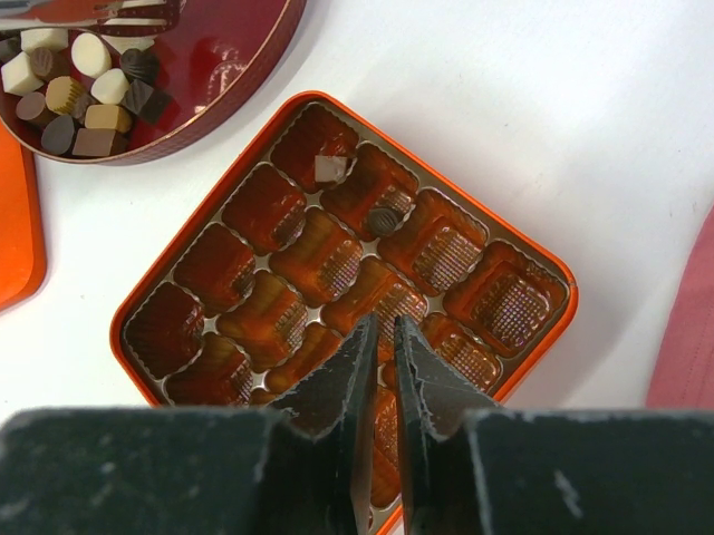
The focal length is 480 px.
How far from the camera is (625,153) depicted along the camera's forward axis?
0.824 feet

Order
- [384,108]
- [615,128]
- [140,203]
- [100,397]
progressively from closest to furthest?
[615,128], [384,108], [100,397], [140,203]

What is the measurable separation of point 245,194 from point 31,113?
243mm

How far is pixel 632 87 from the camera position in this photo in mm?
257

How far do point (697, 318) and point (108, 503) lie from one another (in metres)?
0.263

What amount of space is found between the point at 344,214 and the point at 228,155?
119 millimetres

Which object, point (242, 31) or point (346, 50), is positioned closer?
point (346, 50)

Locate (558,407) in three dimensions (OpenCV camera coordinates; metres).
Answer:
(0.103, 0.071, 0.238)

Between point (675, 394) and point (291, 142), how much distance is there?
0.234 meters

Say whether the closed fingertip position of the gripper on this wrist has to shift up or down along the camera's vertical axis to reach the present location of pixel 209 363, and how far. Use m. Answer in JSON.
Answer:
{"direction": "down", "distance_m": 0.035}

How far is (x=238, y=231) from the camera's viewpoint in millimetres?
276

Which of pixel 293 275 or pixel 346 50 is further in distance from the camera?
pixel 346 50

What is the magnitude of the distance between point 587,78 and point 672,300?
0.436 ft

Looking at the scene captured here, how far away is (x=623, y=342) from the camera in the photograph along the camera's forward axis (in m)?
0.233

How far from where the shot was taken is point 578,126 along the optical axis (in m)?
0.263

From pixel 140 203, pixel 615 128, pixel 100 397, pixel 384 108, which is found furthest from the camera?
pixel 140 203

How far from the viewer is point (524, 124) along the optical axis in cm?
27.4

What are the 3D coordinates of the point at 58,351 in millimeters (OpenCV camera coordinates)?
(-215, 61, 361)

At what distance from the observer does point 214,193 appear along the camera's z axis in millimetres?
266

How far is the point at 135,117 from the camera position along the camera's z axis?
373 millimetres

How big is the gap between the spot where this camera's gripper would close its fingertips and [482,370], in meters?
0.106

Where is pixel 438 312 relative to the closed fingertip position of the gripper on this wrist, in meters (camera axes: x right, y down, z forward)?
(0.033, 0.005, 0.091)

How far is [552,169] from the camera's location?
0.862 ft

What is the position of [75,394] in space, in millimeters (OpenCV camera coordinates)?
(-195, 88, 347)

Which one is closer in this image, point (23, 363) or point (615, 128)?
point (615, 128)

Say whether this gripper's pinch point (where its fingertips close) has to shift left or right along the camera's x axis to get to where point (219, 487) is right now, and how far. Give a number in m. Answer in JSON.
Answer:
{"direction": "left", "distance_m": 0.018}

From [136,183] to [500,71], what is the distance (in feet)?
0.881
